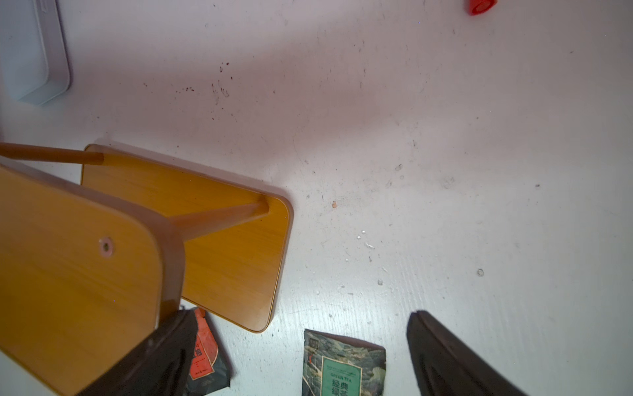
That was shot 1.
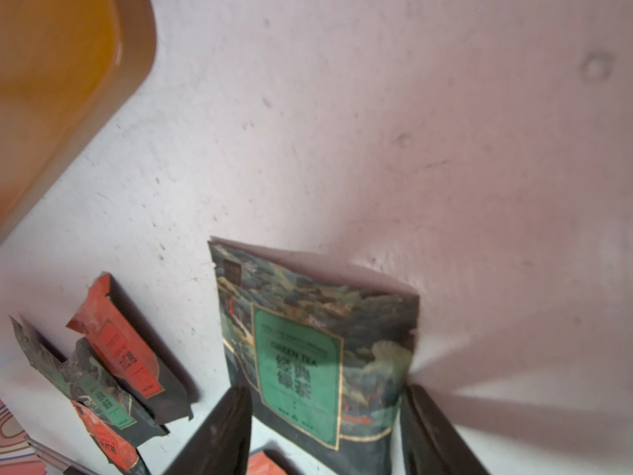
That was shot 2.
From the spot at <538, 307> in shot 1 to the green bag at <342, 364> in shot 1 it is 17 centimeters.
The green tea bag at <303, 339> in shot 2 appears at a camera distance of 10 centimeters.
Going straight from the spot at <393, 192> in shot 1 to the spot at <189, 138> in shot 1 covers 22 centimeters.
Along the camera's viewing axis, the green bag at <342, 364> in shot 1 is 21 centimeters out.
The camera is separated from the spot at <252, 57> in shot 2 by 7 centimeters.
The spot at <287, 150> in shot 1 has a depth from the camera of 22 centimeters.
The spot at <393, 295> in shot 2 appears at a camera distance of 8 centimeters.
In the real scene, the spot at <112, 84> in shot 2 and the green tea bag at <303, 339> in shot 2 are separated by 10 centimeters, point to point.
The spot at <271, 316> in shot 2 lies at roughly 11 centimeters from the camera.
